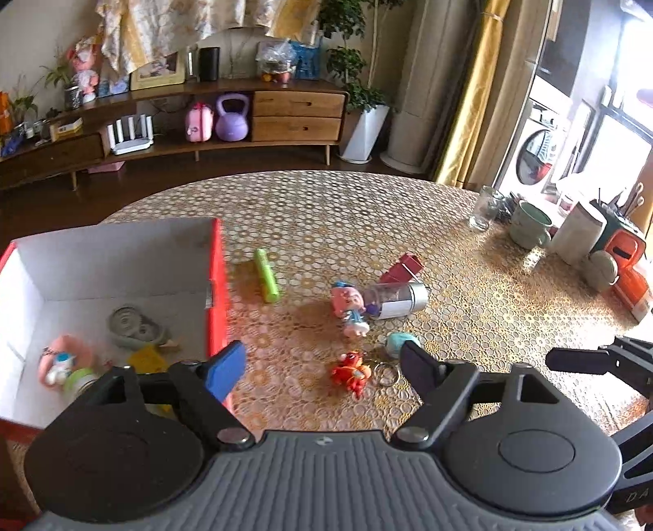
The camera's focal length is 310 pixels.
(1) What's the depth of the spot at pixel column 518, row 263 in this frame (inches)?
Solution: 19.7
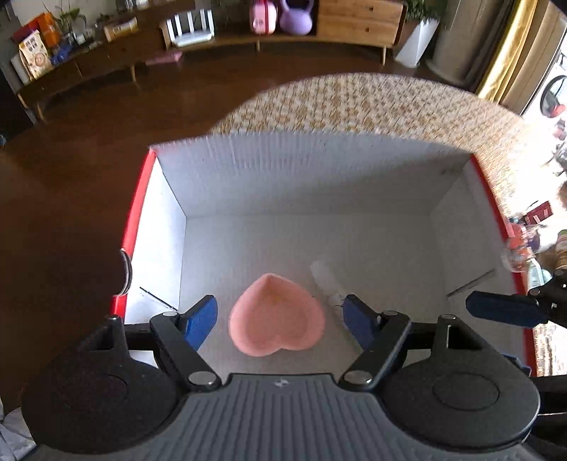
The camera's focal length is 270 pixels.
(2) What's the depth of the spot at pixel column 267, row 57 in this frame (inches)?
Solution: 52.6
